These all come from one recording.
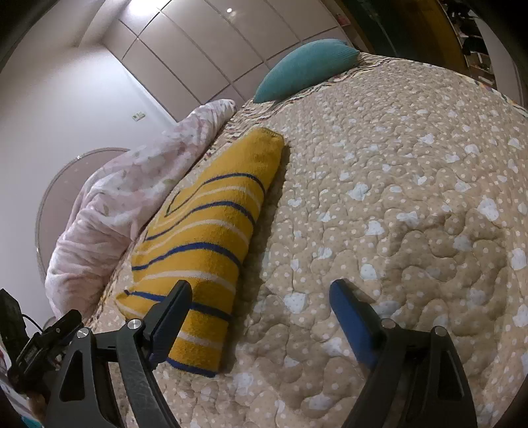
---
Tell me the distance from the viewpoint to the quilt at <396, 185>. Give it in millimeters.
126mm, roughly.
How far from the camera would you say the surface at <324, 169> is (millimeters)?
The depth is 194mm.
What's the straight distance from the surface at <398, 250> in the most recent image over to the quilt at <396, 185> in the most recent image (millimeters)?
~57mm
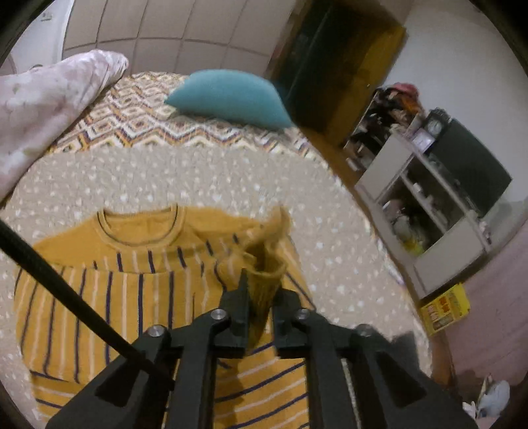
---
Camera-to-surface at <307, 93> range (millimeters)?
About 2697mm.
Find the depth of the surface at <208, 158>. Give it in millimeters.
420mm, roughly.
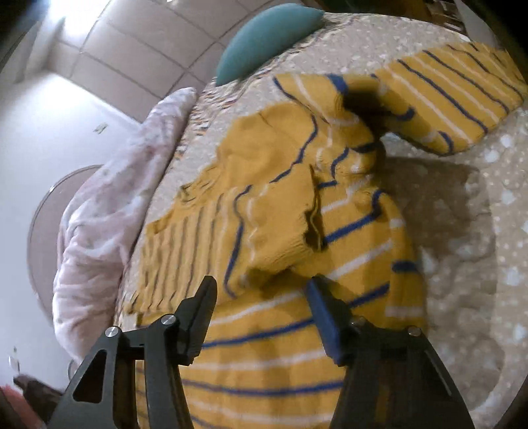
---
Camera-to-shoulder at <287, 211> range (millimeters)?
Roughly 135mm.
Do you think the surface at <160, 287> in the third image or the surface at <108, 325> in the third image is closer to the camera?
The surface at <160, 287> in the third image sits closer.
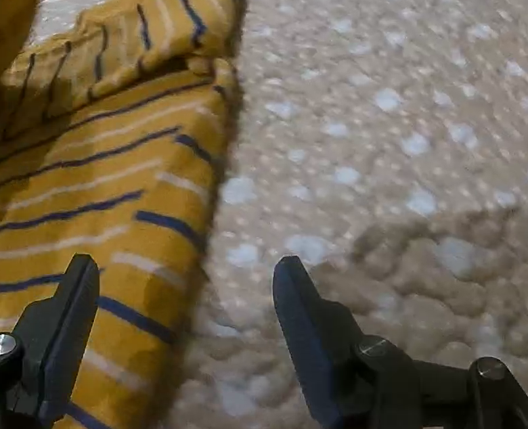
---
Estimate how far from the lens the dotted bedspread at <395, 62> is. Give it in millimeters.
I'd estimate 231mm.
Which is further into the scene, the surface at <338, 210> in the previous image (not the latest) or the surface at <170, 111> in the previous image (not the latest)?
The surface at <170, 111> in the previous image (not the latest) is further away.
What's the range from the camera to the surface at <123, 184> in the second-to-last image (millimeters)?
That's 577mm.
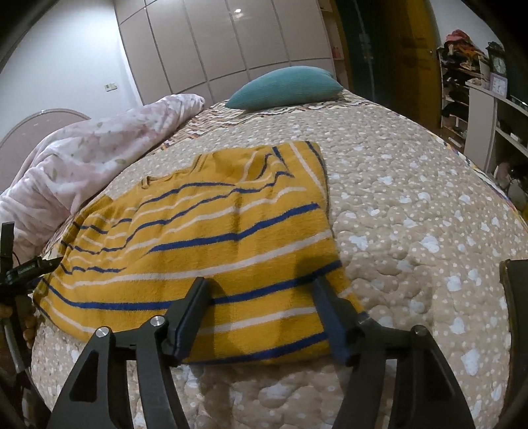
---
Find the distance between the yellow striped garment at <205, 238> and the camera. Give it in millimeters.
129mm.
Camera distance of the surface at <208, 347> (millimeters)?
It's 92mm away.
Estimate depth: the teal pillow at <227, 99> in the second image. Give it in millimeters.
541mm or so.
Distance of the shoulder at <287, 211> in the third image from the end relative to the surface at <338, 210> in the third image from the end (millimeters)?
I get 34mm.
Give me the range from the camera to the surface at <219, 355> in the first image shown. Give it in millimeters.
About 113mm.
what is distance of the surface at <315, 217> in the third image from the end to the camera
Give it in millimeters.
132mm from the camera.
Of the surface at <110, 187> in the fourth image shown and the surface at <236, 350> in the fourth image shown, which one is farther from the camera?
The surface at <110, 187> in the fourth image shown is the more distant one.
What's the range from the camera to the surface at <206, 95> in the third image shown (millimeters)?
It's roughly 895mm from the lens.
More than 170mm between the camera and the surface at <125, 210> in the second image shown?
Yes
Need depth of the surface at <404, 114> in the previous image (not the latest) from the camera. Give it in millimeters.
It's 203mm away.
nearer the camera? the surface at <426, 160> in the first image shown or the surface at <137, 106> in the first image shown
The surface at <426, 160> in the first image shown is nearer the lens.
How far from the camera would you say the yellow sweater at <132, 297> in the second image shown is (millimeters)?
Its depth is about 179mm.
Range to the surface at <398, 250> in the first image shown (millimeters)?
Somewhere near 99mm.
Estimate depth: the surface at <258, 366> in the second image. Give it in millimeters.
Depth: 184mm.
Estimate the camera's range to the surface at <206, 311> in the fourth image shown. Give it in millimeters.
It's about 165mm away.
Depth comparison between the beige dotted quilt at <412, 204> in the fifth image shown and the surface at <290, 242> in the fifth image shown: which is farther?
The beige dotted quilt at <412, 204> in the fifth image shown is deeper.
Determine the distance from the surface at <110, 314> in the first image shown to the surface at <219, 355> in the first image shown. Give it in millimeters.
Roughly 399mm in a straight line.
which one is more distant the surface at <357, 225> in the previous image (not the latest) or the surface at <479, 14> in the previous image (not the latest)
Probably the surface at <479, 14> in the previous image (not the latest).
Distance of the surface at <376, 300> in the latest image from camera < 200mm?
Yes
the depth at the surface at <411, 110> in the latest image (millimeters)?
Somewhere near 1782mm.
